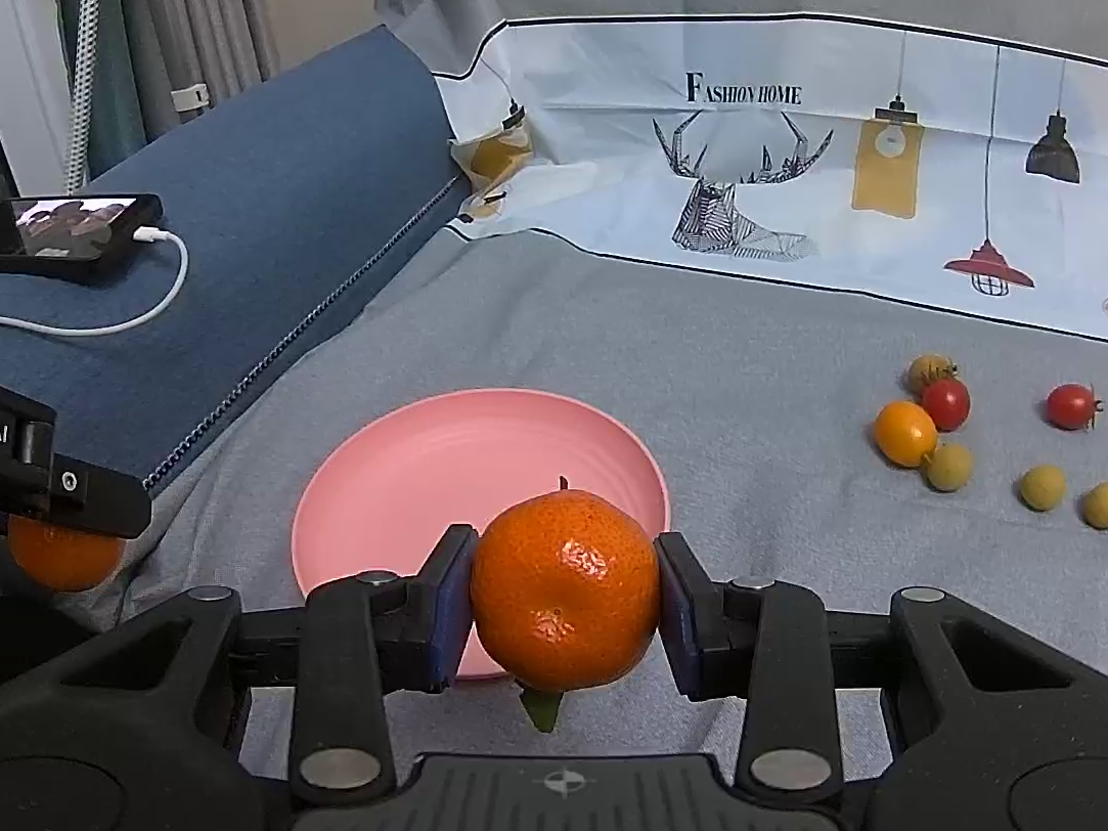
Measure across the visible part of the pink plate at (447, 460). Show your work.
Physical size: about 19.3 cm
Edges: (297, 505), (647, 449)
Size in the image = sqrt((647 - 297)^2 + (505 - 449)^2) = 354 px
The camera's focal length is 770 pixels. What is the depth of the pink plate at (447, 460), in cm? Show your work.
Depth = focal length * physical size / size in the image = 770 * 19.3 / 354 = 42.0 cm
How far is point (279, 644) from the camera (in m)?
0.09
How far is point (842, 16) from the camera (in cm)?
59.0
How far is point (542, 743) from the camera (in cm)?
30.3
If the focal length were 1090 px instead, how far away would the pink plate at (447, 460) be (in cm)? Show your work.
Depth = focal length * physical size / size in the image = 1090 * 19.3 / 354 = 59.4 cm
